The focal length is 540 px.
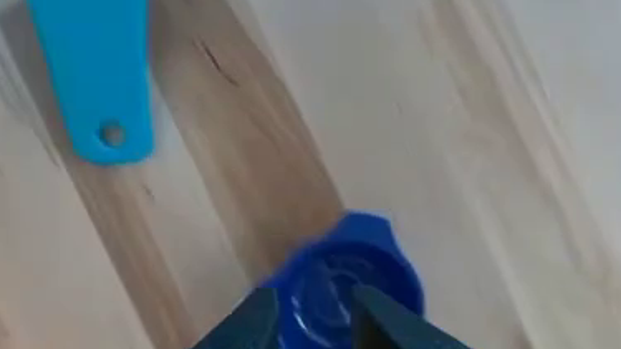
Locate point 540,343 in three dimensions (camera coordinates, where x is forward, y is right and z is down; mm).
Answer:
(212, 89, 66)

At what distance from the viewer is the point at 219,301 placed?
0.656 feet

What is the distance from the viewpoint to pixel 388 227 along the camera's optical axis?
0.184 meters

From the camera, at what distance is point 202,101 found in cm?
20.2

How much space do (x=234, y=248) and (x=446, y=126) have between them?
3.66 inches

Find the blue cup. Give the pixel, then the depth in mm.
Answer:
[333, 306], 197 mm

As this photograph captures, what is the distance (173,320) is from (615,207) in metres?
0.176

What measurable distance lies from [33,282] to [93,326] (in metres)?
0.028

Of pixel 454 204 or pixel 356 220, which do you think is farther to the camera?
pixel 454 204

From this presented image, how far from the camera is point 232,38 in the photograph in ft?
0.669

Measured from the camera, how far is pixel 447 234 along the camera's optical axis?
0.209 metres

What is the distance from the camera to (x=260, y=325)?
0.269 ft

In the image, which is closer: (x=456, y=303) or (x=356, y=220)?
(x=356, y=220)

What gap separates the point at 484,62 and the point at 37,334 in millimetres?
200

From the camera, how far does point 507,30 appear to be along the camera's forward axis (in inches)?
8.43

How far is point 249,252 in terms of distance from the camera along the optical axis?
0.662 ft

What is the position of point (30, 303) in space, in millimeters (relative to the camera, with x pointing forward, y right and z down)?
(193, -107, 49)
